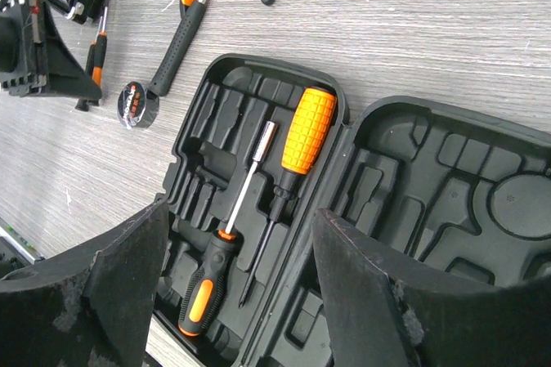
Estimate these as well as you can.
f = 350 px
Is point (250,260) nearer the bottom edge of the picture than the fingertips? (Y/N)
Y

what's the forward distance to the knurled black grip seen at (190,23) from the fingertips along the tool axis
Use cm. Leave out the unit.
27.3

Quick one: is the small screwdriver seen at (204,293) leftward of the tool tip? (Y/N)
Y

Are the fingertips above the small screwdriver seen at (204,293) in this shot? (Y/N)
Y

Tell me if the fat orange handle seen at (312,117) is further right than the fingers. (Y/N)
Y

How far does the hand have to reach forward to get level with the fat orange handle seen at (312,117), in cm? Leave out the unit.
11.1

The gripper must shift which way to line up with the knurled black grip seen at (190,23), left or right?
left

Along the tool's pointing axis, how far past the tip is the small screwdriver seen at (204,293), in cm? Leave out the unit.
2.7

